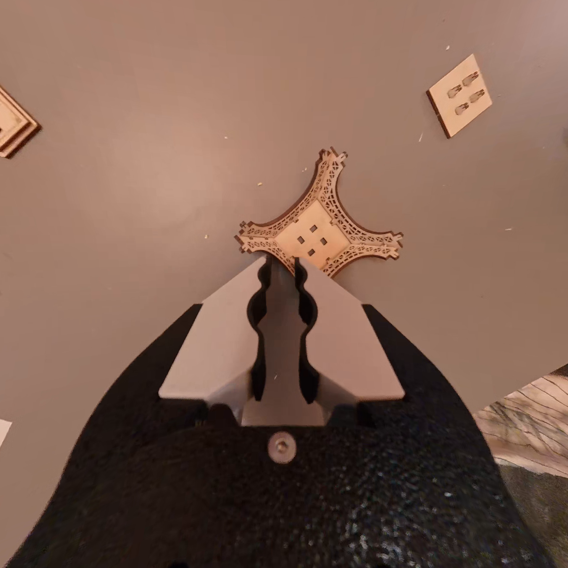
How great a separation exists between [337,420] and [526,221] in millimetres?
221

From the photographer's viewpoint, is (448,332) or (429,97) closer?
(429,97)

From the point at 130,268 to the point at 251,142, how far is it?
105 millimetres

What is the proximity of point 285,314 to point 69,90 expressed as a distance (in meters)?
0.170

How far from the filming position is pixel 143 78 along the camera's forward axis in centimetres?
12.5

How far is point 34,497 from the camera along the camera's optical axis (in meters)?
0.174

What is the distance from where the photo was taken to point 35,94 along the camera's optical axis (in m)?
0.120

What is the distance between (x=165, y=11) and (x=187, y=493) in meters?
0.195

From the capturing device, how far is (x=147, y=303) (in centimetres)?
15.3

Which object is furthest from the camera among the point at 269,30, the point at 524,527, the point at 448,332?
the point at 448,332

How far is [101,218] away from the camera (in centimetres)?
13.8

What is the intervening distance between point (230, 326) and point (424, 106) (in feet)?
0.576

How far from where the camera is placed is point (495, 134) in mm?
158

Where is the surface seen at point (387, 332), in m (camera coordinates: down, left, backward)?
(0.017, -0.036, -0.084)

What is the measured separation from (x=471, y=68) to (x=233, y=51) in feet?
0.464

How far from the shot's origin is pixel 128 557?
0.037 metres

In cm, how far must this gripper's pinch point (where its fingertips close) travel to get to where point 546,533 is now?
30.7

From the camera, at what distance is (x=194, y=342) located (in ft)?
0.260

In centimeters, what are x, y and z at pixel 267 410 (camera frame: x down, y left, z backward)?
(9.9, 1.3, -18.6)

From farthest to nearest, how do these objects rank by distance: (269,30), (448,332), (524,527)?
(448,332) > (269,30) > (524,527)

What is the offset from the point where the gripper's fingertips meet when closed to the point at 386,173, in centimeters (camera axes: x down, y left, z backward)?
(-5.7, -6.7, -0.2)

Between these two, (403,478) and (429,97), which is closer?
(403,478)

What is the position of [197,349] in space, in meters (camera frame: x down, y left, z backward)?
(0.021, 0.028, -0.077)

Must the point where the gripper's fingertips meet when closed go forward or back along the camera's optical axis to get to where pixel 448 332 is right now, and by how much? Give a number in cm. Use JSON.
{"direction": "forward", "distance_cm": 3.9}

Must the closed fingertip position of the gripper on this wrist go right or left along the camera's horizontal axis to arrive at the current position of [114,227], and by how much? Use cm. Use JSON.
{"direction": "left", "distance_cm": 9.9}

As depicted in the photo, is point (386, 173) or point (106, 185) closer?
point (106, 185)

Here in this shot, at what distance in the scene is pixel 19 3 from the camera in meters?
0.111
